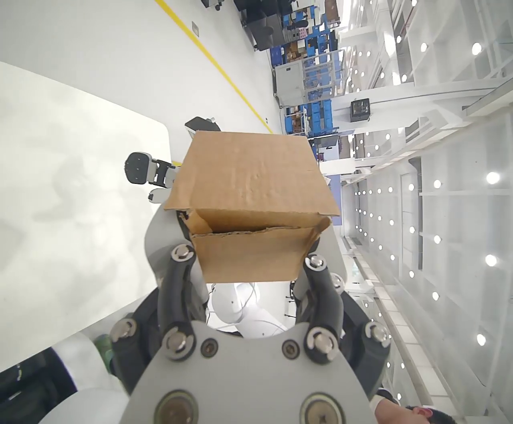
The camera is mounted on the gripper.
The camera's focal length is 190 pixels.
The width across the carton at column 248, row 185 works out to nine centimetres.
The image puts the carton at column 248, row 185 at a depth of ten centimetres.
